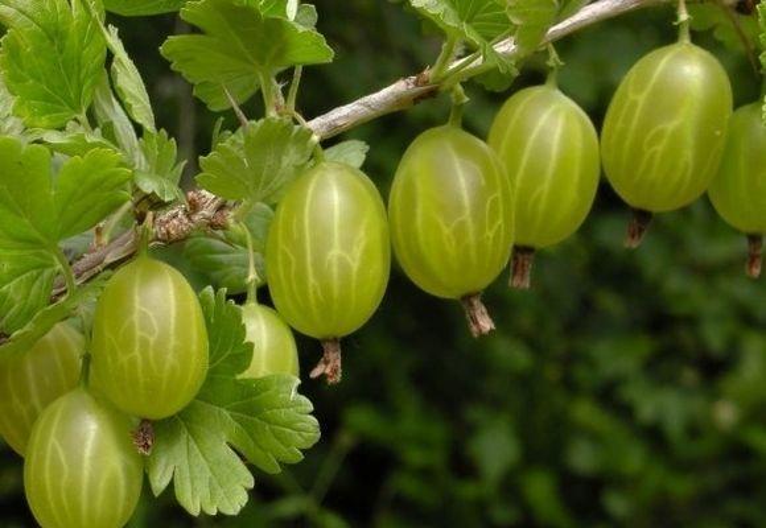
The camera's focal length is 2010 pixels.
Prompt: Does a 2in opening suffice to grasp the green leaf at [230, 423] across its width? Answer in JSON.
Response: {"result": true}

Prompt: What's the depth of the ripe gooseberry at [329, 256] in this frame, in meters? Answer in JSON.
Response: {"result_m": 0.239}

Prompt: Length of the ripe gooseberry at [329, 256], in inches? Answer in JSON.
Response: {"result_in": 1.0}

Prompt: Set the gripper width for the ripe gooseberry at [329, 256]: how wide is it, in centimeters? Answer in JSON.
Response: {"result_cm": 1.5}

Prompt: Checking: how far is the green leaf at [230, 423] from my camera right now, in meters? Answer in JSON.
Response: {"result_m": 0.249}

